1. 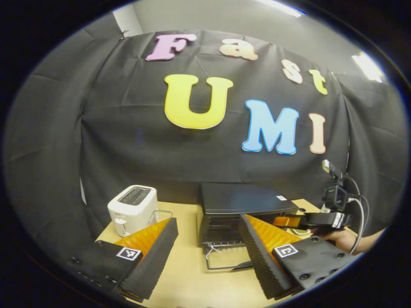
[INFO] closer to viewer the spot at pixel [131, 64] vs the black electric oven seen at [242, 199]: black electric oven seen at [242, 199]
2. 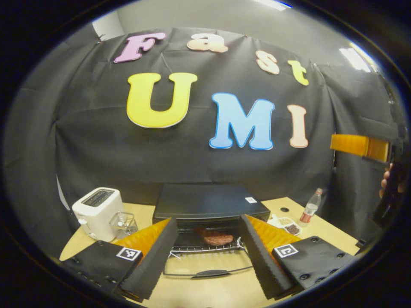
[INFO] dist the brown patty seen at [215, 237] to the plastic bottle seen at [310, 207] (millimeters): 416
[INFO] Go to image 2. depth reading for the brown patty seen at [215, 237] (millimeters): 360
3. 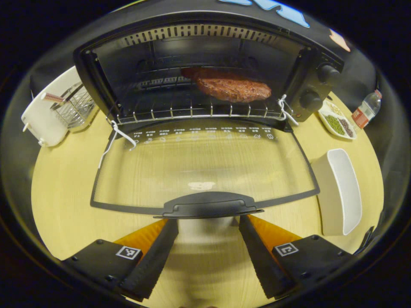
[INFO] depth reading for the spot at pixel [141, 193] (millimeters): 157
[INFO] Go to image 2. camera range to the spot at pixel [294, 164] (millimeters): 746
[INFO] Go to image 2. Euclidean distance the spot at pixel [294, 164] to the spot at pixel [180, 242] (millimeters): 806
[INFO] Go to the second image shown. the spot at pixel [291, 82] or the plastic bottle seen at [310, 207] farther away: spot at pixel [291, 82]
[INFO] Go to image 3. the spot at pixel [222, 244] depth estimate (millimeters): 129
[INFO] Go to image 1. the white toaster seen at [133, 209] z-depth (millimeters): 346
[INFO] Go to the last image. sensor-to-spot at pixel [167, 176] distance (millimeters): 169
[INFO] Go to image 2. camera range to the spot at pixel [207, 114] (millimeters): 618
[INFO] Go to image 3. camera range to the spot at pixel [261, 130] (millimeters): 209
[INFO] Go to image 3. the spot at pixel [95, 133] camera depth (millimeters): 212
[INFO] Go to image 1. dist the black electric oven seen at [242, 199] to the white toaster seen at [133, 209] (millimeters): 364
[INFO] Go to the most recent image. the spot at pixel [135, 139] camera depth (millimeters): 198
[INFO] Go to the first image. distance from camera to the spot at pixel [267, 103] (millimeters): 654
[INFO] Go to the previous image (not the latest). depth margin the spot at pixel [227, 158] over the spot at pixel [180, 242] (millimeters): 293
